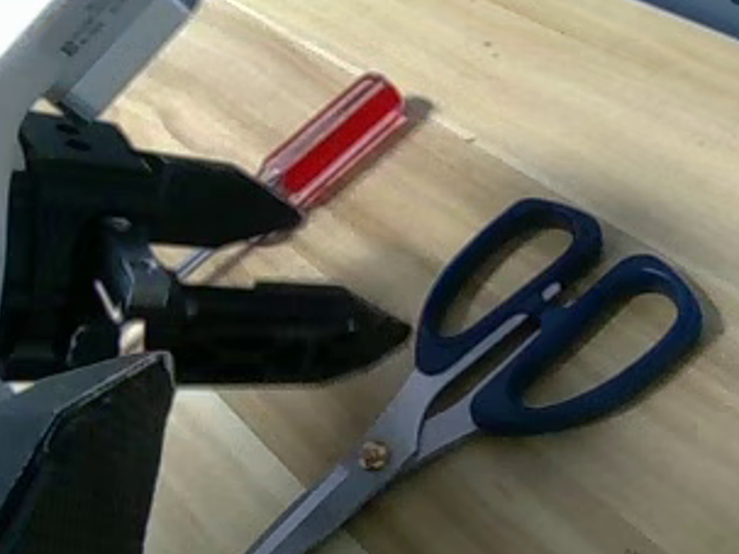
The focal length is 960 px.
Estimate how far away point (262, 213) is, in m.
0.309
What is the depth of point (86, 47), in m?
0.216
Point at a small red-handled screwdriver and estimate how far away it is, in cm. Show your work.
Position in the image: (330, 135)
Edges: (314, 118), (357, 168)
Apparent size = sqrt((357 - 314)**2 + (168 - 118)**2) = 66 px
Real size ~ 2.6 cm
Distance from the camera = focal length * real size / apparent size = 960 * 2.6 / 66 = 37.8 cm
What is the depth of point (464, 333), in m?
0.316
